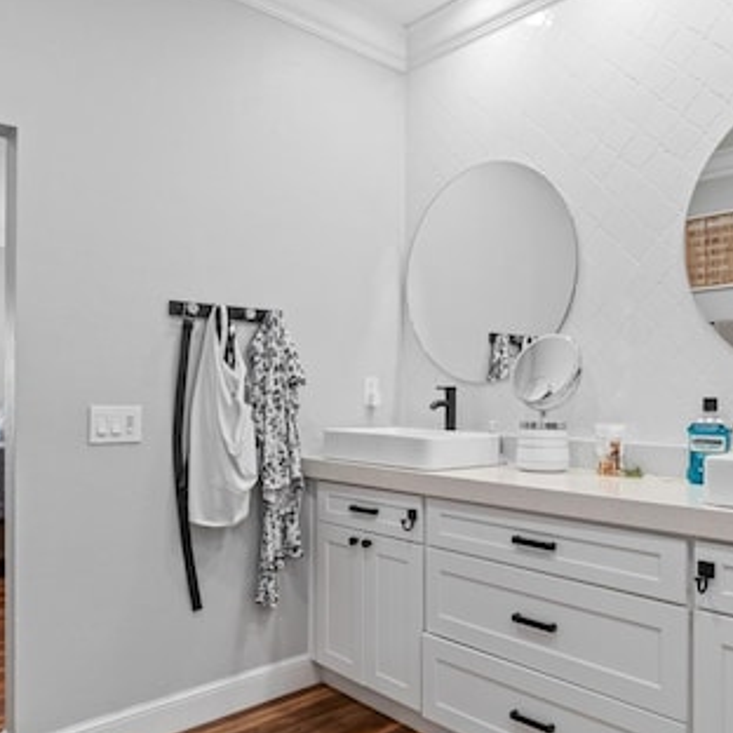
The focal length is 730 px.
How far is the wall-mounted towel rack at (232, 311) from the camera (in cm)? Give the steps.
Endpoints: (167, 308), (267, 317)
True size ≈ 35.8 cm
Apparent size = √((267 - 167)² + (317 - 308)²) = 100 px
Distance from the camera = focal length · true size / apparent size = 730 · 35.8 / 100 = 261.3 cm
